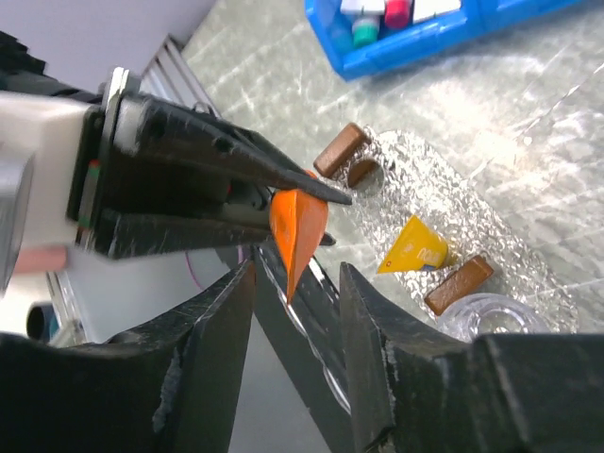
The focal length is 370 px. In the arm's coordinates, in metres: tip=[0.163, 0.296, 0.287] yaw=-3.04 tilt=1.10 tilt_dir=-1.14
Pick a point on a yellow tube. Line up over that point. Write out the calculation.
Yellow tube: at (420, 249)
Going straight down, the gripper lands at: (415, 271)
Gap right in the picture: about 0.006 m
Gap up in the picture: about 0.017 m
Picture right, in the arm's axes = (cos(yaw), sin(yaw)) = (cos(-3.04), sin(-3.04)) = (-0.995, -0.101)
Picture up, in the arm's axes = (-sin(yaw), cos(yaw)) = (0.101, -0.995)
Move = gap right * picture right + gap up * picture up = 0.006 * (-0.995, -0.101) + 0.017 * (0.101, -0.995) = (-0.004, -0.018) m
New position = tip + move = (0.163, 0.296) + (-0.004, -0.018) = (0.159, 0.278) m
Distance to move = sqrt((-0.004)^2 + (-0.018)^2) = 0.018 m
Lined up already (within 0.02 m)? 0.018 < 0.02, so yes
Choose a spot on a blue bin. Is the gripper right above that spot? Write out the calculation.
Blue bin: at (478, 18)
Going straight down, the gripper lands at: (415, 271)
Gap right in the picture: about 0.046 m
Gap up in the picture: about 0.231 m
Picture right, in the arm's axes = (cos(yaw), sin(yaw)) = (cos(-3.04), sin(-3.04)) = (-0.995, -0.101)
Picture up, in the arm's axes = (-sin(yaw), cos(yaw)) = (0.101, -0.995)
Move = gap right * picture right + gap up * picture up = 0.046 * (-0.995, -0.101) + 0.231 * (0.101, -0.995) = (-0.022, -0.234) m
New position = tip + move = (0.163, 0.296) + (-0.022, -0.234) = (0.141, 0.062) m
Distance to move = sqrt((-0.022)^2 + (-0.234)^2) = 0.235 m
Lined up (within 0.02 m)? 0.235 >= 0.02, so no
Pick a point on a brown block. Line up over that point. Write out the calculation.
Brown block: at (473, 274)
Going straight down, the gripper lands at: (415, 271)
Gap right in the picture: about 0.033 m
Gap up in the picture: about -0.001 m
Picture right, in the arm's axes = (cos(yaw), sin(yaw)) = (cos(-3.04), sin(-3.04)) = (-0.995, -0.101)
Picture up, in the arm's axes = (-sin(yaw), cos(yaw)) = (0.101, -0.995)
Move = gap right * picture right + gap up * picture up = 0.033 * (-0.995, -0.101) + (-0.001) * (0.101, -0.995) = (-0.033, -0.002) m
New position = tip + move = (0.163, 0.296) + (-0.033, -0.002) = (0.130, 0.294) m
Distance to move = sqrt((-0.033)^2 + (-0.002)^2) = 0.033 m
Lined up already (within 0.02 m)? 0.033 >= 0.02, so no
